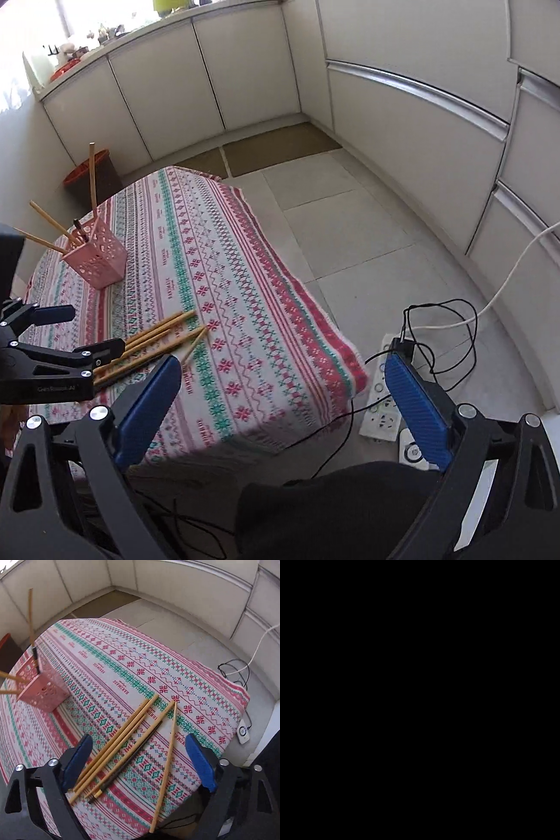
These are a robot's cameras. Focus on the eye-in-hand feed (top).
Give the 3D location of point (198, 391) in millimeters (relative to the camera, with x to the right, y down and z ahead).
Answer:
(-89, 121, 261)

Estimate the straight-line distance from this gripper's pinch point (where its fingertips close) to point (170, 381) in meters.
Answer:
0.058

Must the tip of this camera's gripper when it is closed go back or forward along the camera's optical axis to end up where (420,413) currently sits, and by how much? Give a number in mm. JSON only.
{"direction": "back", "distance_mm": 54}

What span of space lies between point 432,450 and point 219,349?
0.257 meters

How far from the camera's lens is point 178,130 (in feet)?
3.563

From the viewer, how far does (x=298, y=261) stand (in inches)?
27.12

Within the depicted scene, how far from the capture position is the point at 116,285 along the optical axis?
0.391 meters

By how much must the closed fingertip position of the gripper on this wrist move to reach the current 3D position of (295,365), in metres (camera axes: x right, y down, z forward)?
(0.012, 0.048, 0.131)

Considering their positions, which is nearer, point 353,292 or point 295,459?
point 295,459

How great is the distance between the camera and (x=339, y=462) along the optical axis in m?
0.395

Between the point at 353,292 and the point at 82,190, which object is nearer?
the point at 353,292

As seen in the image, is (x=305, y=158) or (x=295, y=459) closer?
(x=295, y=459)

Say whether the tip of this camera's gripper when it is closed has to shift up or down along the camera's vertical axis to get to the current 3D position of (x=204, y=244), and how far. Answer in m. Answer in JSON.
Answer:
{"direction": "up", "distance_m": 0.095}

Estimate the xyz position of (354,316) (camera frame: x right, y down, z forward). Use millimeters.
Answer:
(165, 80, 566)

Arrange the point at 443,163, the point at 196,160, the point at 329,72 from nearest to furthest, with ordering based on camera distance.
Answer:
the point at 443,163
the point at 329,72
the point at 196,160

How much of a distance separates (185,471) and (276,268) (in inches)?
12.41

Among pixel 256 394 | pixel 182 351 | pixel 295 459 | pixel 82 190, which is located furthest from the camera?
pixel 82 190

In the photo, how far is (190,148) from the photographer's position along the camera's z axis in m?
1.197

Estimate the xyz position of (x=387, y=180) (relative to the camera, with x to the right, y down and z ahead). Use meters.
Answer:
(0.355, -0.331, 0.787)

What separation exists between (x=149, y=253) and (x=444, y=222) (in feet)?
2.107

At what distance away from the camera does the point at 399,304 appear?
22.04 inches

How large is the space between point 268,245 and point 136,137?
1126mm

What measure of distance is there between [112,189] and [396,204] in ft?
3.791

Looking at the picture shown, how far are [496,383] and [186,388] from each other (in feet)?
1.927

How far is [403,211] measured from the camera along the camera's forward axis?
2.413ft

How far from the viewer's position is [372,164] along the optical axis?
2.703 feet

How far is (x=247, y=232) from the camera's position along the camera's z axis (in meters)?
0.405
